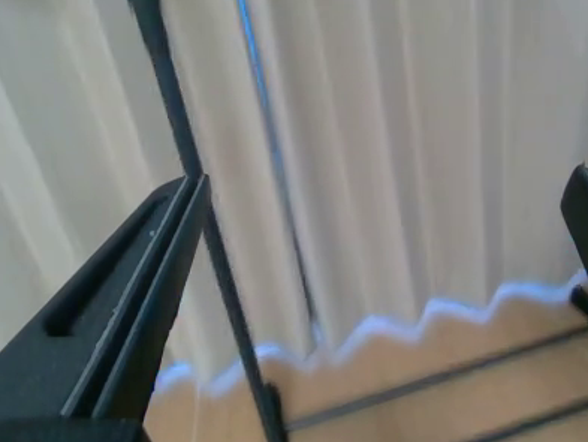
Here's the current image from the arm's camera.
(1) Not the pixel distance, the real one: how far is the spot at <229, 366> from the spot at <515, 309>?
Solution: Just about 666 millimeters.
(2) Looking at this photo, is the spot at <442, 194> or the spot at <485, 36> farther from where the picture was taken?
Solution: The farther one is the spot at <442, 194>.
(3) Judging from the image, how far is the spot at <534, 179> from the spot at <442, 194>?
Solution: Somewhere around 209 millimeters.
